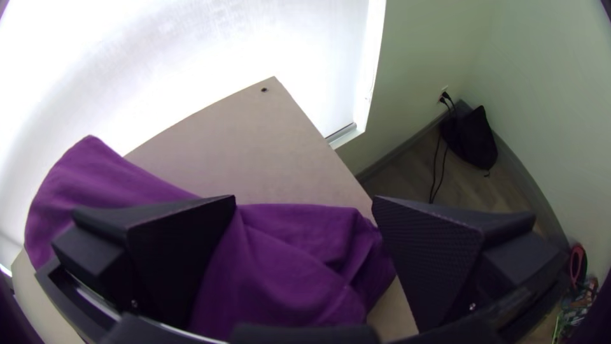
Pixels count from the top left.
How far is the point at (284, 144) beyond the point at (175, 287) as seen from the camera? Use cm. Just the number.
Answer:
14.5
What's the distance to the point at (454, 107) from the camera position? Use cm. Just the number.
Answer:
115.6
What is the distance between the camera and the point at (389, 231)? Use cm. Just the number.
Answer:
8.8
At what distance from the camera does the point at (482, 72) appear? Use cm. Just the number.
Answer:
90.5
